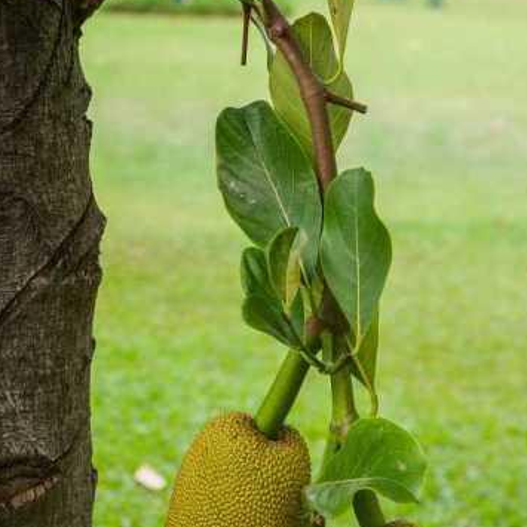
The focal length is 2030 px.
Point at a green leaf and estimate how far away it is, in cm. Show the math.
Location: (267, 178)
Endpoints: (232, 109), (313, 273)
Apparent size = sqrt((313 - 232)^2 + (273 - 109)^2) = 183 px
Real size ≈ 12.3 cm
Depth = focal length * real size / apparent size = 2030 * 12.3 / 183 = 136.4 cm
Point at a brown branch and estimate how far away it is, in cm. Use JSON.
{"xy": [306, 89], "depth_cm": 131.6}
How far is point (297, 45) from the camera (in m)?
1.35
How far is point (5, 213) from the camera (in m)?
1.35
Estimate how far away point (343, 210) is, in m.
1.31
